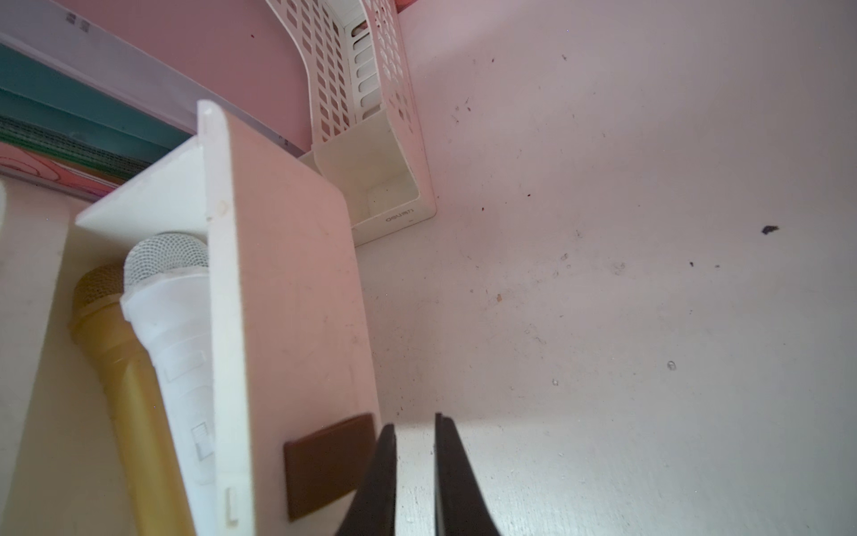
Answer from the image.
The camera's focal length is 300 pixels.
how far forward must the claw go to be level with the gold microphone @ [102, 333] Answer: 2.5 in
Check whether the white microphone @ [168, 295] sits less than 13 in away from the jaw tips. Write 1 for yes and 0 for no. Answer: 1
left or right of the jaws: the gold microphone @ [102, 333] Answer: left
